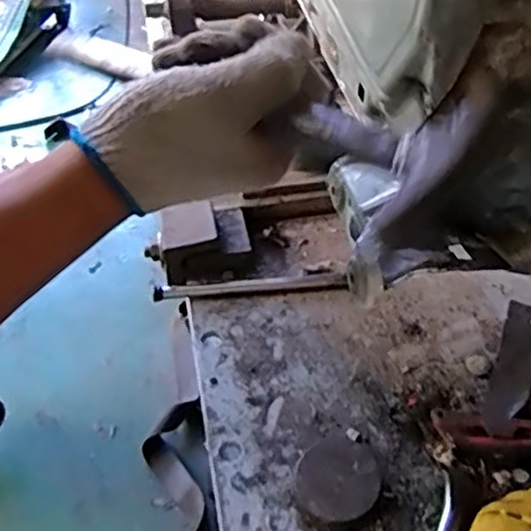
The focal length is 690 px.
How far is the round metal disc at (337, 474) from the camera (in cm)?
66.8
